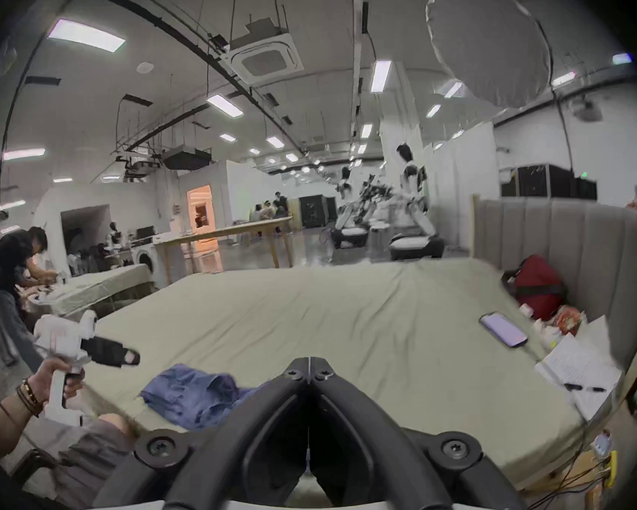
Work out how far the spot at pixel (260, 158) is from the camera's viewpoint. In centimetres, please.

roughly 844.5 centimetres

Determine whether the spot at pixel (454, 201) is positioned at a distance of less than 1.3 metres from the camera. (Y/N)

N

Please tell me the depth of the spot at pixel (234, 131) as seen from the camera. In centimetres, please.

roughly 782.4 centimetres

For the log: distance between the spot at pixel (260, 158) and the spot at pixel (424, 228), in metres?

roughly 8.009 metres

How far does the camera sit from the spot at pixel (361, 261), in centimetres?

roughly 312.6 centimetres

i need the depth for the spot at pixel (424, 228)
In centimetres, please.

roughly 251.4 centimetres

